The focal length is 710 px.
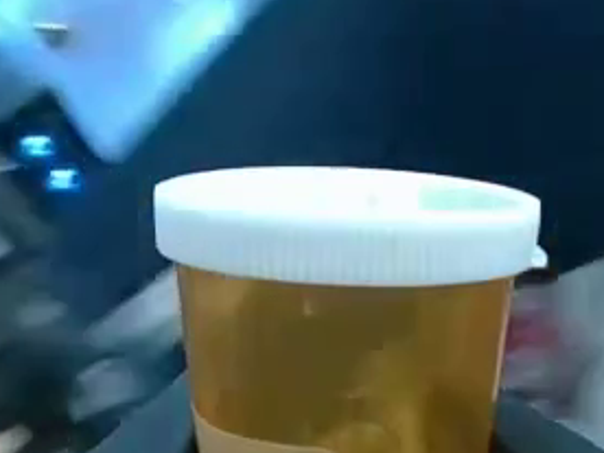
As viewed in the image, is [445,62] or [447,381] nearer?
[447,381]

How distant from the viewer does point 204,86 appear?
317mm

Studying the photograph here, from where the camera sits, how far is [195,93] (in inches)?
12.41

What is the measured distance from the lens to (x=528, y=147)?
0.434 m

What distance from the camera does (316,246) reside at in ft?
0.217

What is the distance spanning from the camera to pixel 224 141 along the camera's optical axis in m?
0.331

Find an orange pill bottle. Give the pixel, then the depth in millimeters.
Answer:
(346, 421), 70 millimeters

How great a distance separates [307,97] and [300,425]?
30.5 cm

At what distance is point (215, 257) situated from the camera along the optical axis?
70mm

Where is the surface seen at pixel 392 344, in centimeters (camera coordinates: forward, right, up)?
(6.9, 0.9, -1.1)

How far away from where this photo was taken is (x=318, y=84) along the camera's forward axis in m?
0.367

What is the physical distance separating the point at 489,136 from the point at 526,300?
106 mm

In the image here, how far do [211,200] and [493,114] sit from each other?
39.0cm

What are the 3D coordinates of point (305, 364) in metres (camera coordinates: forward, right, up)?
(0.069, 0.000, -0.014)

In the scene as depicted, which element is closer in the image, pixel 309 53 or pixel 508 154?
pixel 309 53

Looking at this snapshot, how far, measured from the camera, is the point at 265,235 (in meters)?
0.067

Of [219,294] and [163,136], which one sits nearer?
[219,294]

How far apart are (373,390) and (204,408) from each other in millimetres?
20
